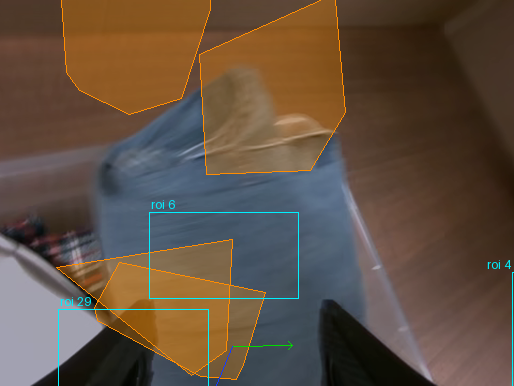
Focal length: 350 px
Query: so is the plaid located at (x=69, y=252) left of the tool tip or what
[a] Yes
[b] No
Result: [a] Yes
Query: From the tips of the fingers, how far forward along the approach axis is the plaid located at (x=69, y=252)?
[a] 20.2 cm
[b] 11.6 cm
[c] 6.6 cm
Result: [b] 11.6 cm
